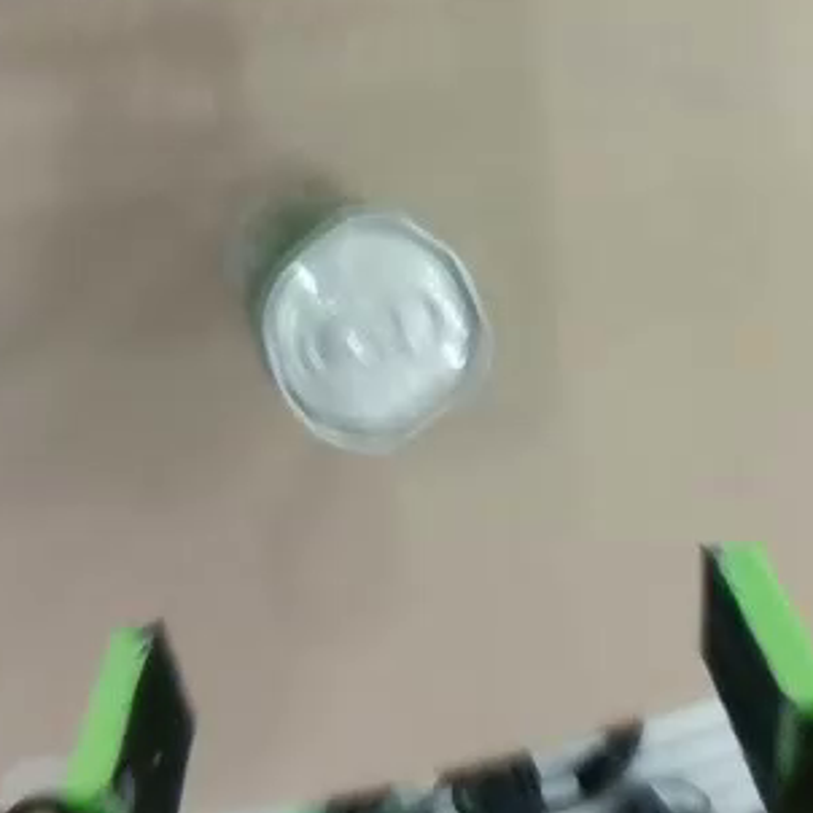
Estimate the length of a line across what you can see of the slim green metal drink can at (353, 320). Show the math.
Physical size ≈ 5.0 cm
Endpoints: (270, 371), (459, 257)
Size in the image = √((459 − 270)² + (371 − 257)²) = 221 px
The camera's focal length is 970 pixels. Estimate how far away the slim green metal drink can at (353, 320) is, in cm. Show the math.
Distance = focal length × physical size ÷ size in the image = 970 × 5.0 ÷ 221 = 21.9 cm
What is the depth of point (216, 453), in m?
0.355
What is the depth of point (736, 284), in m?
0.391
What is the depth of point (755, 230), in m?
0.389
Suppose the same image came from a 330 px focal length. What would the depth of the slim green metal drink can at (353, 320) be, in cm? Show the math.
Distance = focal length × physical size ÷ size in the image = 330 × 5.0 ÷ 221 = 7.5 cm
